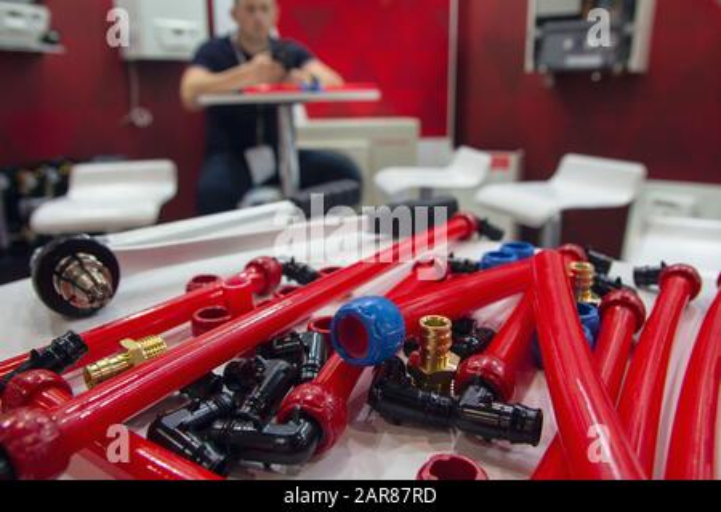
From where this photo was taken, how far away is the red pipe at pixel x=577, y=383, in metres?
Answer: roughly 0.665 metres
